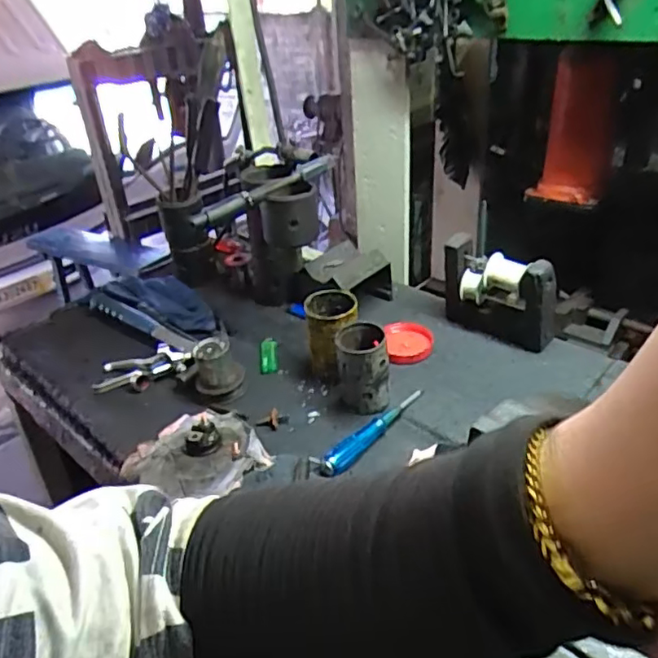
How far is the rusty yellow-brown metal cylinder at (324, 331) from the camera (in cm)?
85.8
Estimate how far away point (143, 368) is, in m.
0.919
